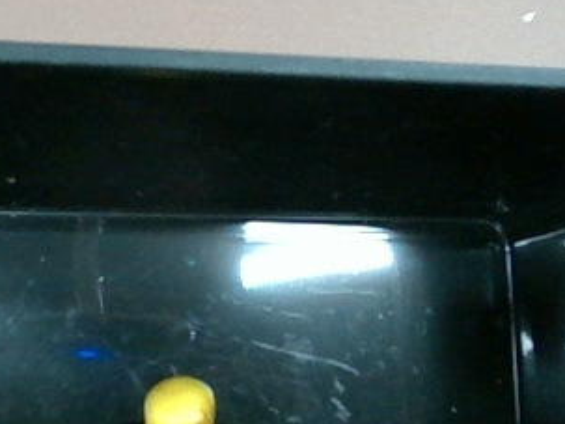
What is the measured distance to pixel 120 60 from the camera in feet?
0.353

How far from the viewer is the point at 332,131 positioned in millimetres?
142

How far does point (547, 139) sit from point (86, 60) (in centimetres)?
9.4

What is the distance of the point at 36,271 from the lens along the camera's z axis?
0.195 meters

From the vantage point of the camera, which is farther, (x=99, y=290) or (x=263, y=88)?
(x=99, y=290)

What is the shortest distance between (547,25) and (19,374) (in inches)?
7.82

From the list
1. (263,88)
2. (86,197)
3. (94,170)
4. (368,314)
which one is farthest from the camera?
(368,314)

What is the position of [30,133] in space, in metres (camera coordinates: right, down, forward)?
(-0.049, -0.015, 0.136)

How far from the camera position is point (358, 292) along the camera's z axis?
8.46 inches

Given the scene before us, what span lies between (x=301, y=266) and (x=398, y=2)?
9.2 cm

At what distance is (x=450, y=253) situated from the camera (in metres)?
0.223

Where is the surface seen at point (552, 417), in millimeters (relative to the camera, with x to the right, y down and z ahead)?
(75, 58, 207)

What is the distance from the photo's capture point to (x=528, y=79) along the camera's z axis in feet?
0.398

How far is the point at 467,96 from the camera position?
0.124 meters

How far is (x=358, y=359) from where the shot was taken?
0.212 meters

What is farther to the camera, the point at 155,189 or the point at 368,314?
the point at 368,314

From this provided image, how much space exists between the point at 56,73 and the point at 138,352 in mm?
108

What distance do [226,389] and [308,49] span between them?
10.6cm

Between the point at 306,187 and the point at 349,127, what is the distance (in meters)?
0.049

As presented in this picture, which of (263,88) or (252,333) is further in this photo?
(252,333)

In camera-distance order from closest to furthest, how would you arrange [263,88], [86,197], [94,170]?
1. [263,88]
2. [94,170]
3. [86,197]

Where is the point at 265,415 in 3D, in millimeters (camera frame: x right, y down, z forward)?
(-5, 57, 203)

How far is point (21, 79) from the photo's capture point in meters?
0.110
